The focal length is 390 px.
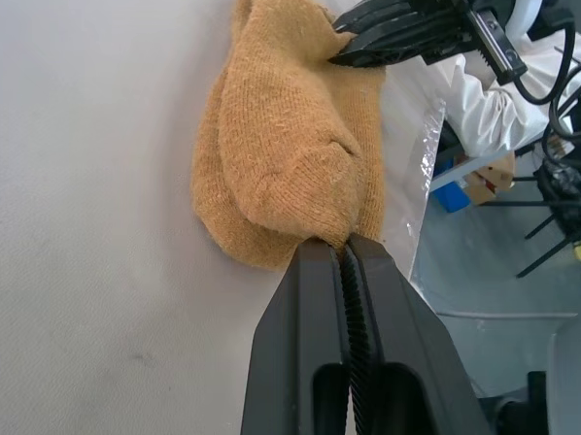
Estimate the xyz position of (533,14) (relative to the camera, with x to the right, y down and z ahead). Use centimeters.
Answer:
(14.4, -12.1, 22.0)

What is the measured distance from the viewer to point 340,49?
0.635 feet

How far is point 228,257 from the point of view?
0.14 m

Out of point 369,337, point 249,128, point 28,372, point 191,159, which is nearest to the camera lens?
point 369,337

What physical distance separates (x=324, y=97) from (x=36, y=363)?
114mm

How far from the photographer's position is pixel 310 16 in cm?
16.6

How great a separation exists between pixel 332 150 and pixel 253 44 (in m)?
0.07

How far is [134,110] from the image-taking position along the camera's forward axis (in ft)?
0.45

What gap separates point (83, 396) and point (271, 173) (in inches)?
2.90

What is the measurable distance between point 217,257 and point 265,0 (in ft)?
0.36

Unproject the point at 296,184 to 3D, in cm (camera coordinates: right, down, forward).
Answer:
(0.2, -0.8, 9.5)

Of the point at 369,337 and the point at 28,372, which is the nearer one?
the point at 369,337

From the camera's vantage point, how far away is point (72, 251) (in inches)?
4.19

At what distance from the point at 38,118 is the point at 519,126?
868 mm

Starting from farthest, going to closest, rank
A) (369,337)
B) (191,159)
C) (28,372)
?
(191,159) > (28,372) > (369,337)

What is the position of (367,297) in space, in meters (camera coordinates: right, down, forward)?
(0.014, 0.015, 0.070)

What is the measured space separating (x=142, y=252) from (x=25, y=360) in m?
0.04

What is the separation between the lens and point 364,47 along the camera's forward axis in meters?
0.19

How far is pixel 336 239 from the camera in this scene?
0.09 metres

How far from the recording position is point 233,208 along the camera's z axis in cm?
11.6

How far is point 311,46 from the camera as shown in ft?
0.56

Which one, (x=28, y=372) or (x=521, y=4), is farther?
(x=521, y=4)
